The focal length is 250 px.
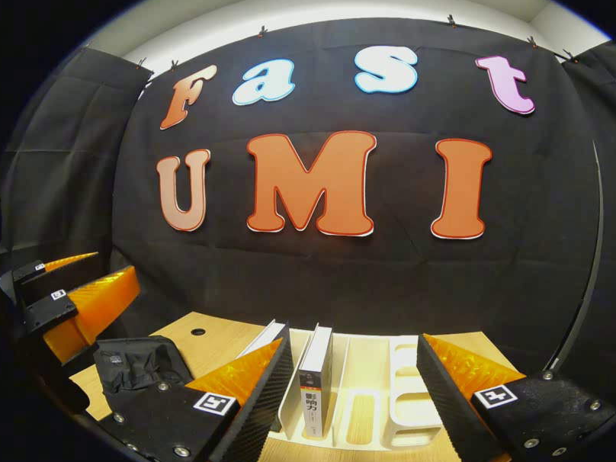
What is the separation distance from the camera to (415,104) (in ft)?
1.796

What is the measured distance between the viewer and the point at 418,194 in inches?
23.12

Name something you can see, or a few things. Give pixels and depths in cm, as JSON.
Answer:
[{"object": "white bookshelf", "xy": [408, 409], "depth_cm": 24.9}]

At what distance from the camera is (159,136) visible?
857 millimetres

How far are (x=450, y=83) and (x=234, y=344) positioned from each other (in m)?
1.121

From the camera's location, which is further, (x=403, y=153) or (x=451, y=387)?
(x=403, y=153)

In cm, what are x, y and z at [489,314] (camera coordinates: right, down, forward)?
(56.1, 30.0, 57.6)

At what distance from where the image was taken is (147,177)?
2.961 ft

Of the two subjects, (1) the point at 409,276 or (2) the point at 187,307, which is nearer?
(1) the point at 409,276

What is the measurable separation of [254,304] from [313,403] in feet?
1.909

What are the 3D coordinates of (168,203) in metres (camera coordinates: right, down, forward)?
(-0.564, -0.130, 0.867)

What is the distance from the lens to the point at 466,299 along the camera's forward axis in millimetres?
594

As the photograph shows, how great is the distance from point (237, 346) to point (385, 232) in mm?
597

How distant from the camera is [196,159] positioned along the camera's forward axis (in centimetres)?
78.3

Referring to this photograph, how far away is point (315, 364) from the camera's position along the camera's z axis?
27.4cm

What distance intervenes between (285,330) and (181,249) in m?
0.684

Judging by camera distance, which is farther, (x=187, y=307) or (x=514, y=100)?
(x=187, y=307)

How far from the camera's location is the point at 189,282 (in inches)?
35.46
